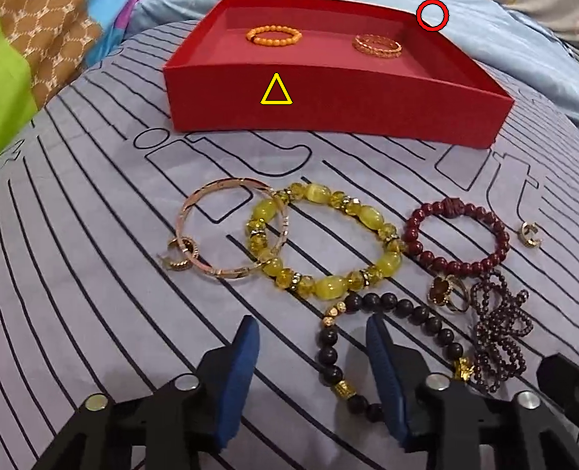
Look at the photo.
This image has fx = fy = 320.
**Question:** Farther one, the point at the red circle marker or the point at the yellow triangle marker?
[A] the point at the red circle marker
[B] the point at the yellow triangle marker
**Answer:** [A] the point at the red circle marker

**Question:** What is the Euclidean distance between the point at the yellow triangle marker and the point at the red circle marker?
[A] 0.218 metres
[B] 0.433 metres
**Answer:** [B] 0.433 metres

